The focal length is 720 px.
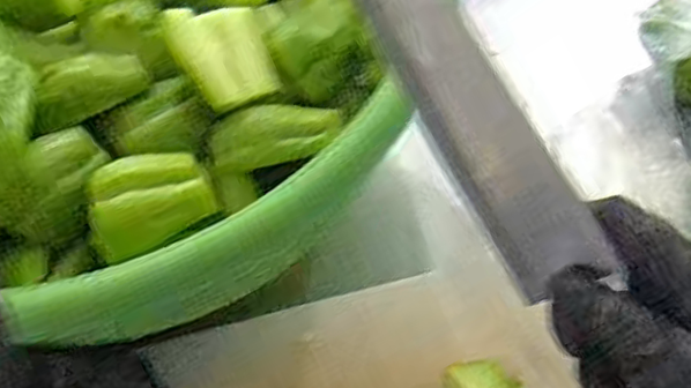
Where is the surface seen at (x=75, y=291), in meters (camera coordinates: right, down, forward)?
(-0.132, 0.048, 0.352)

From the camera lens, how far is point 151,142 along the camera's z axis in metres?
0.424

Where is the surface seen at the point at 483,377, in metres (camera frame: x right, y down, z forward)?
(0.087, 0.116, 0.455)

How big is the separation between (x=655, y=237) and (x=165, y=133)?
0.276m

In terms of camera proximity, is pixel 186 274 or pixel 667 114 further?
pixel 667 114

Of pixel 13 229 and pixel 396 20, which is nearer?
pixel 396 20

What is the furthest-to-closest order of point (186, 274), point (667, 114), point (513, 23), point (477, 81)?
point (513, 23) > point (667, 114) > point (186, 274) > point (477, 81)

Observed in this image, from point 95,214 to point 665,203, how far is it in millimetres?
412

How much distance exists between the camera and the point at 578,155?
585 mm

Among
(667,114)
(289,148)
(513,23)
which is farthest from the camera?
(513,23)

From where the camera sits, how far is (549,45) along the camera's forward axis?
0.805m

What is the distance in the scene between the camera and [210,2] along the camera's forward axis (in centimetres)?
46.1

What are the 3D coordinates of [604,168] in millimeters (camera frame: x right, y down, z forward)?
(206, -21, 574)

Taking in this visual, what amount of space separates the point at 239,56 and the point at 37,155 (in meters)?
0.127

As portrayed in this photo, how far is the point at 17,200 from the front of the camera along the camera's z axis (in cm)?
38.9

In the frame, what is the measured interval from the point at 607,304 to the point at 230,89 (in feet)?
0.812

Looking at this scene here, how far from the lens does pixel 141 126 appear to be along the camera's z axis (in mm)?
424

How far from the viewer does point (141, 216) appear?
0.390 metres

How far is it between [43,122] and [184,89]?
8.2 centimetres

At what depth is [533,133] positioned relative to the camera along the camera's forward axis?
0.901 feet

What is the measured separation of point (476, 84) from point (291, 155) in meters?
0.165

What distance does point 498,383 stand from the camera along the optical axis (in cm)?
45.2

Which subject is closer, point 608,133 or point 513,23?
point 608,133
